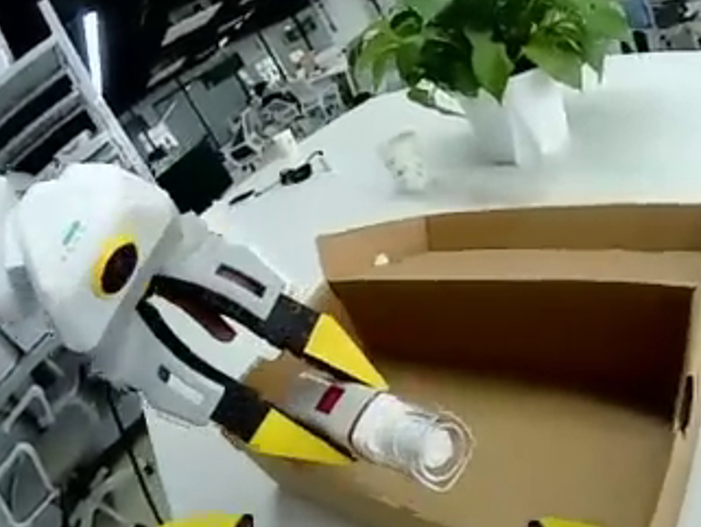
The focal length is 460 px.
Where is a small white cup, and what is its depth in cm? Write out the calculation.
Position in the image: (400, 154)
Edges: (396, 136), (411, 191)
Apparent size = sqrt((411 - 396)^2 + (191 - 136)^2) = 57 px
Real size ≈ 8.9 cm
Depth = focal length * real size / apparent size = 460 * 8.9 / 57 = 71.8 cm
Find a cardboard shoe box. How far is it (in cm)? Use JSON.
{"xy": [536, 322], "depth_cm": 28.8}
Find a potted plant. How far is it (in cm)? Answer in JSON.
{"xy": [492, 29], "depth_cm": 47.8}
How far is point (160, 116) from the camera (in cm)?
486.6
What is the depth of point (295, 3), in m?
5.010
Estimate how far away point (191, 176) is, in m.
2.329
